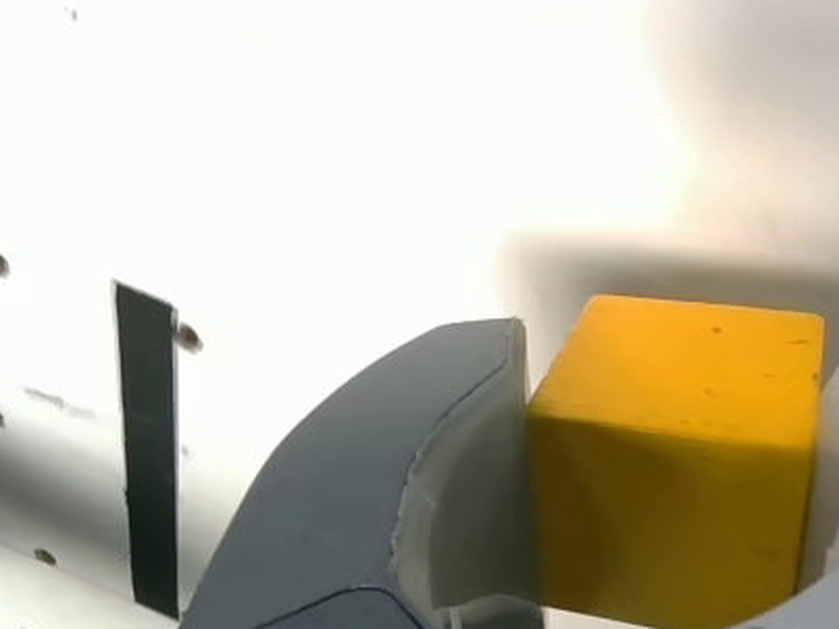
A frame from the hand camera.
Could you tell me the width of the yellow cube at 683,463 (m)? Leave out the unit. 0.037
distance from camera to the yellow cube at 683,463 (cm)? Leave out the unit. 10.6
